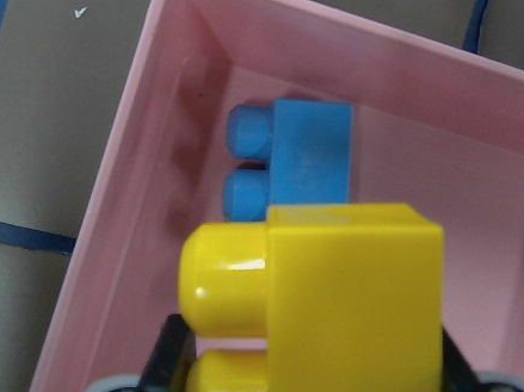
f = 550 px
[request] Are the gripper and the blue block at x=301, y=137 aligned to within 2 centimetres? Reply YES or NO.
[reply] NO
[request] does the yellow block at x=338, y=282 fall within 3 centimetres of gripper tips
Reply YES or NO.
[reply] NO
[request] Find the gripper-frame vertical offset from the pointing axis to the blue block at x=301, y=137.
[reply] up: 4.6 centimetres
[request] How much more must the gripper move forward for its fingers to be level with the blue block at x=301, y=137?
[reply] roughly 10.5 centimetres
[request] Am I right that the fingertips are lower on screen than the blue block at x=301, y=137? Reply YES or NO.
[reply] YES
